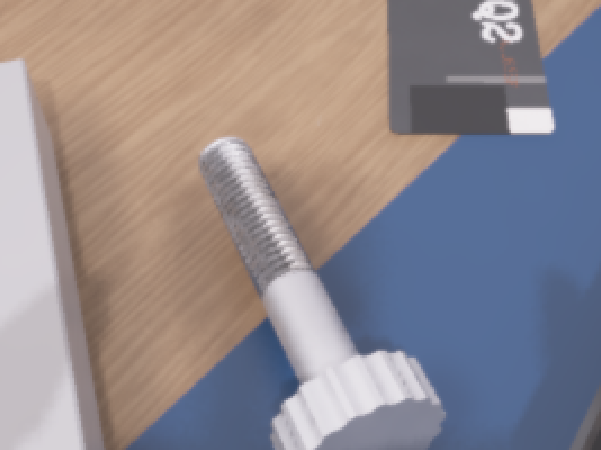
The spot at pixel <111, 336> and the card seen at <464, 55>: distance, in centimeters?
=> 15.3 cm
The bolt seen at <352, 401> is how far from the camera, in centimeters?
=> 21.4 cm
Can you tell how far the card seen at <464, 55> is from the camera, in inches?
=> 13.3 in
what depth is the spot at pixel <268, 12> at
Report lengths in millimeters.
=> 361 mm
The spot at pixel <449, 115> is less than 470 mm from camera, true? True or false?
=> True
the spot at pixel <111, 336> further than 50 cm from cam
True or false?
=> False
